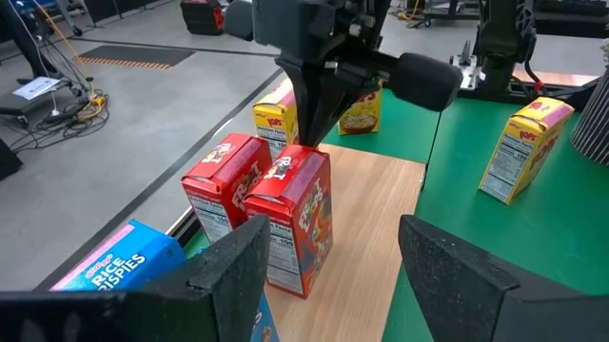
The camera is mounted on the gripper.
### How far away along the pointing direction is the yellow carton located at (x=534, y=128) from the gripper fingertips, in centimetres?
24.4

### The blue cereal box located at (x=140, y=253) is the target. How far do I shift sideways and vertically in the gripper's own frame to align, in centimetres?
11.3 left; 5.5 down

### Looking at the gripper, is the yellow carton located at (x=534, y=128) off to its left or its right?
right

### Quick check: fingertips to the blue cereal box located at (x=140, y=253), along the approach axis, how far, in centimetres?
6.4

